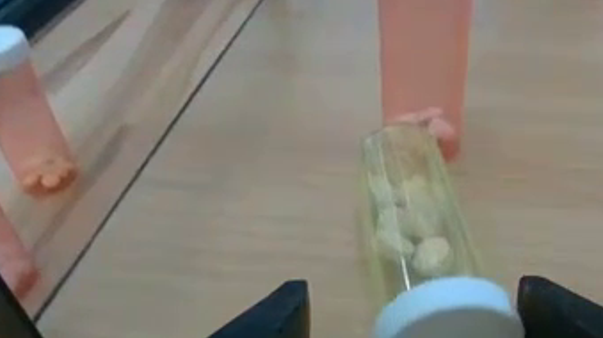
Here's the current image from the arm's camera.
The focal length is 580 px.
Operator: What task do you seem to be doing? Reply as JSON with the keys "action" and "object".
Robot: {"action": "grasping or handling", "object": "clear yellowish bottle with a white cap"}
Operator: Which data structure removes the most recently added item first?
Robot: A stack
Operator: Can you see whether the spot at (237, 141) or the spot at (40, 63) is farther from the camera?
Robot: The spot at (40, 63) is the more distant one.
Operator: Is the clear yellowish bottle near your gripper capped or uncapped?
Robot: It is capped with a white lid.
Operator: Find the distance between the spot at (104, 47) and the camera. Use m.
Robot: Its depth is about 0.340 metres.
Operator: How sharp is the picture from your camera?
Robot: Somewhat blurry and low resolution
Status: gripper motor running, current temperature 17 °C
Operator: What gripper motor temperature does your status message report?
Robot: 17 °C
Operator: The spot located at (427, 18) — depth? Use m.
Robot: Roughly 0.136 metres.
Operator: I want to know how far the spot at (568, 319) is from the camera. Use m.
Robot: It's roughly 0.080 metres from the lens.
